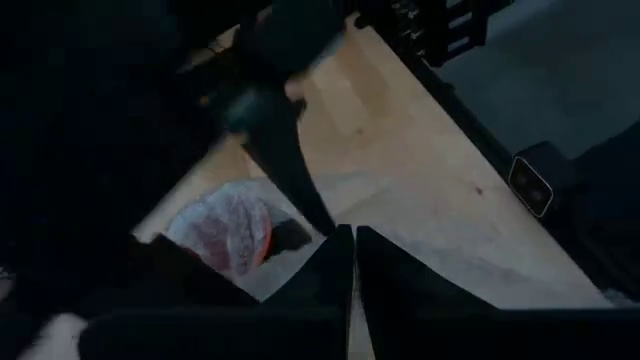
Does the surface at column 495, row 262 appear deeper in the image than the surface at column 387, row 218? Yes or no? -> No
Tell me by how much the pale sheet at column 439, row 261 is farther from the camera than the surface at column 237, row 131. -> Approx. 15.8 cm
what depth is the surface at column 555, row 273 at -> Approx. 24.8 cm
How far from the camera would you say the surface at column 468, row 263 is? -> Approx. 27.4 cm
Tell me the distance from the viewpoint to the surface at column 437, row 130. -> Approx. 35.9 cm
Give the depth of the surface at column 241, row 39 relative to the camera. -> Approx. 11.6 cm
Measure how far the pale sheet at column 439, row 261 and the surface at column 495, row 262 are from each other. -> Approx. 4.4 cm
